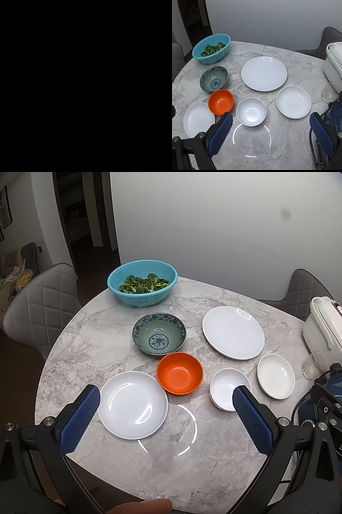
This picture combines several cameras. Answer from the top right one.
Of the orange bowl at (221, 101) and the large white plate at (264, 73), which sits deeper in the scene? -> The large white plate.
Now determine: the smaller white plate at (198, 119) or the blue patterned bowl at (213, 79), which is farther from the camera? -> The blue patterned bowl.
need width of the small white bowl at (251, 111)
I need it in inches. -> 4.5 inches.
